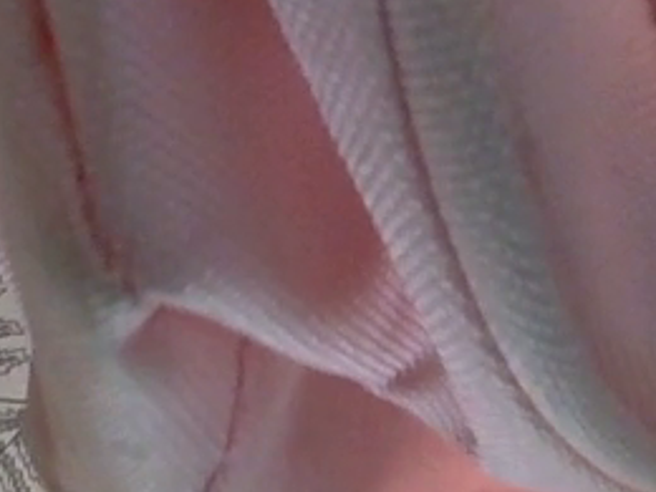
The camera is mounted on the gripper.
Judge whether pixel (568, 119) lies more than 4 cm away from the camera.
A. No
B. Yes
B. Yes
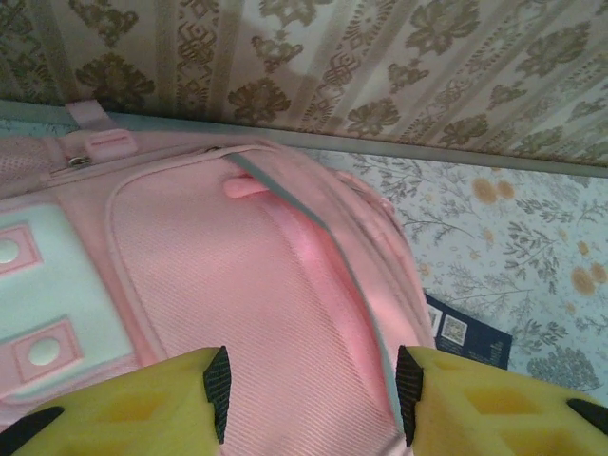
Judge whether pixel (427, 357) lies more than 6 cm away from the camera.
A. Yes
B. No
A. Yes
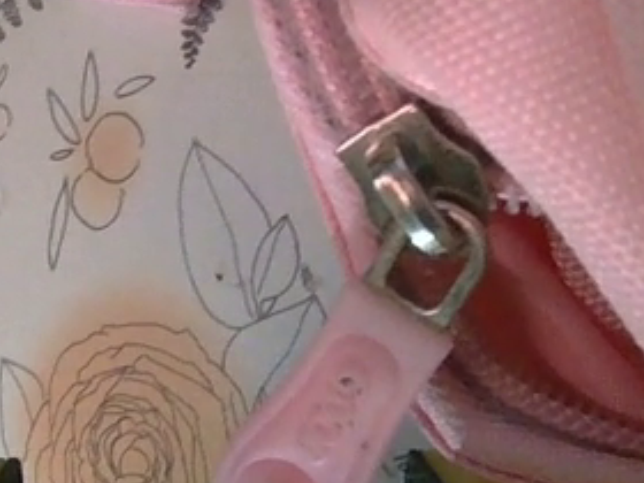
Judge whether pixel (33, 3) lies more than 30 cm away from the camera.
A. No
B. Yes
A. No
